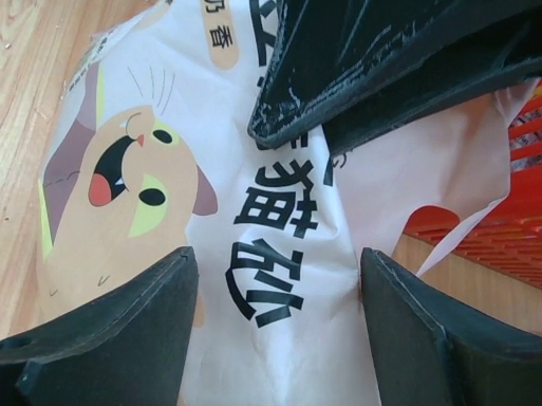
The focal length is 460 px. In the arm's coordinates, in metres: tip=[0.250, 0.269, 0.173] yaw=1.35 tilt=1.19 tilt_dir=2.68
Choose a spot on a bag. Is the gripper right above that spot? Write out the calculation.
Bag: at (159, 179)
Where the gripper would land: (262, 262)
Error right in the picture ≈ -0.027 m
Error up in the picture ≈ 0.034 m
Picture right, in the arm's axes = (cos(yaw), sin(yaw)) = (cos(1.35), sin(1.35)) = (0.219, 0.976)
Picture up, in the arm's axes = (-sin(yaw), cos(yaw)) = (-0.976, 0.219)
Move = error right × picture right + error up × picture up = -0.027 × (0.219, 0.976) + 0.034 × (-0.976, 0.219) = (-0.039, -0.019) m
New position = tip + move = (0.250, 0.269) + (-0.039, -0.019) = (0.211, 0.250) m
Length of the move = √((-0.039)² + (-0.019)²) = 0.043 m
Lined up (within 0.02 m)? 0.043 ≥ 0.02, so no
